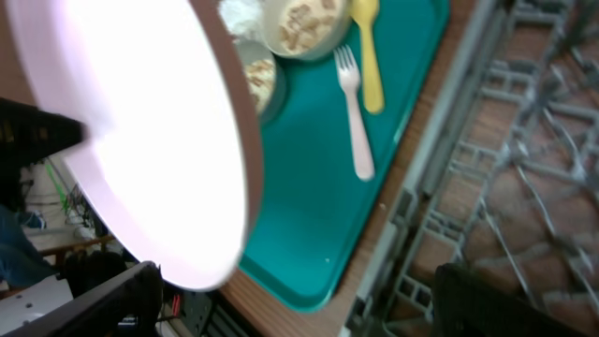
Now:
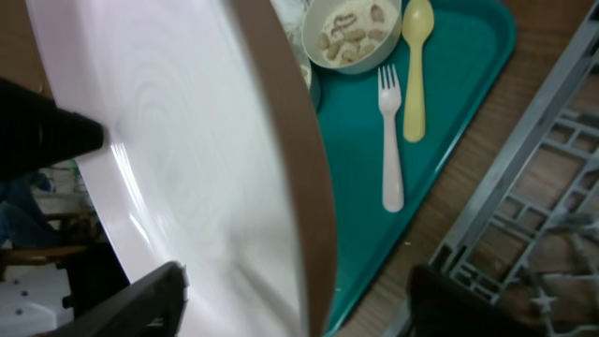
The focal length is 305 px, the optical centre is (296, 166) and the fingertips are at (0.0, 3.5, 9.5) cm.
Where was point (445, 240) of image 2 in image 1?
[403, 185]
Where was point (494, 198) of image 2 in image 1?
[444, 147]
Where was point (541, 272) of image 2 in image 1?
[497, 207]
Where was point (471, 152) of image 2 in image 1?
[426, 113]
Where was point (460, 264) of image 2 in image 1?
[428, 213]
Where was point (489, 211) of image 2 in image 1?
[441, 159]
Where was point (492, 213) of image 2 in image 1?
[449, 162]
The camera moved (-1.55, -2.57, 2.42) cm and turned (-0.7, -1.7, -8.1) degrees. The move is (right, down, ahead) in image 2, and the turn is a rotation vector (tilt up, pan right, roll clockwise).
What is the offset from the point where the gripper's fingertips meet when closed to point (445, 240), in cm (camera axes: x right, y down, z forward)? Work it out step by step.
Match in image 1: (403, 185)
Lens distortion: small
With the camera's turn undone = (403, 185) rotated by (0.7, 1.7, 8.1) degrees = (410, 197)
Disparity in y = 197 - 240 = -43 px
Pixels from centre = 197 - 166 = 31 px
Depth = (focal length * move down - pixels from centre * move ahead) / disparity = (305 * (-2.57) - 31 * 2.42) / (-43) = (-783.85 - 75.02) / (-43) = -858.87 / (-43) = 20.0 cm
Right of the camera = (x - centre x) * depth / focal length = (445 - 296) * 20.0 / 305 = 9.8 cm
Down from the camera = (y - centre y) * depth / focal length = (240 - 166) * 20.0 / 305 = 4.9 cm
From the fingertips = (right, down, depth) - fingertips = (9.8, 4.9, 20.0) - (0.0, 3.5, 9.5) = (9.8, 1.4, 10.5) cm
Would the fingertips close on that exact spot? no
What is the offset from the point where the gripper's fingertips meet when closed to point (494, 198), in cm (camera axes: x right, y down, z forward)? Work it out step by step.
Match in image 1: (444, 147)
Lens distortion: small
With the camera's turn undone = (444, 147) rotated by (0.7, 1.7, 8.1) degrees = (457, 165)
Disparity in x = 457 - 494 = -37 px
Pixels from centre = 457 - 296 = 161 px
Depth = (focal length * move right - pixels from centre * move ahead) / disparity = (305 * (-1.55) - 161 * 2.42) / (-37) = (-472.75 - 389.62) / (-37) = -862.37 / (-37) = 23.3 cm
Right of the camera: about 15.3 cm
Down from the camera: about 2.5 cm
From the fingertips = (right, down, depth) - fingertips = (15.3, 2.5, 23.3) - (0.0, 3.5, 9.5) = (15.3, -1.0, 13.8) cm
Would the fingertips close on that exact spot? no
